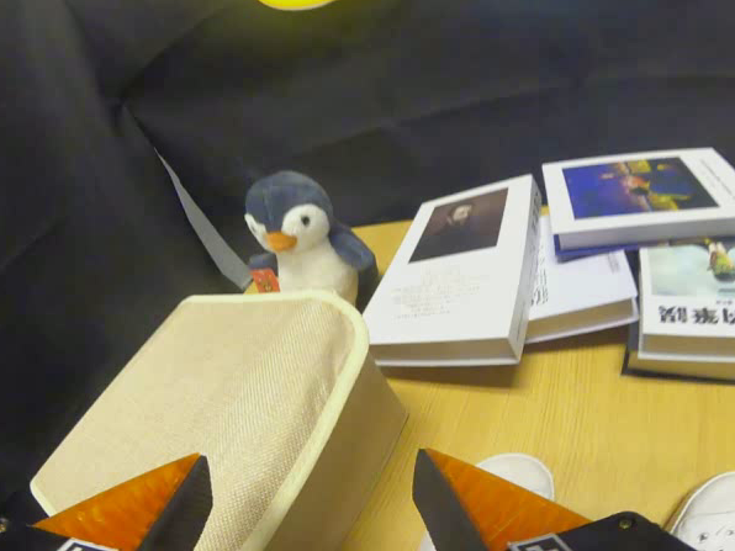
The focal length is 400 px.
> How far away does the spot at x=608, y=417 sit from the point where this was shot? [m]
0.26 m
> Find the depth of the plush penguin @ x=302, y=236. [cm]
44 cm
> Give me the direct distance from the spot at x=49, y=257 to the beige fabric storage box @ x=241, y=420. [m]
0.81 m
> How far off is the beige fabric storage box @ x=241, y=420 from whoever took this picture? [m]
0.21 m
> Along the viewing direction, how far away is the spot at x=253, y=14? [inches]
21 in
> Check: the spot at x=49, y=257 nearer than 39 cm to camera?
nope
